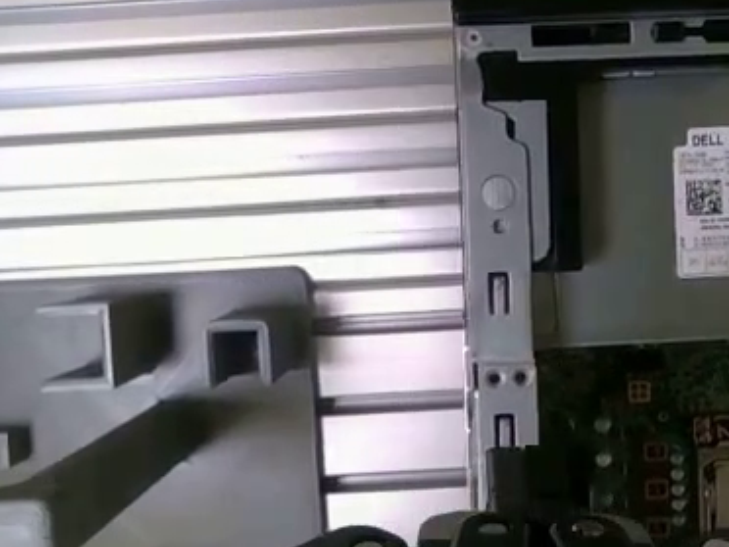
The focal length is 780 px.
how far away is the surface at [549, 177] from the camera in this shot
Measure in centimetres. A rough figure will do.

The depth is 20 centimetres.

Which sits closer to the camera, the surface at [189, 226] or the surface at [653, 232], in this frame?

The surface at [653, 232] is closer.

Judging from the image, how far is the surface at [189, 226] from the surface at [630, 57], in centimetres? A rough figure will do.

Around 25 centimetres.

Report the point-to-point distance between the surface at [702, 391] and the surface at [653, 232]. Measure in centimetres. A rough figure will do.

Straight line: 17 centimetres.

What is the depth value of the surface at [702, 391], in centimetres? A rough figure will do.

It's roughly 35 centimetres from the lens.

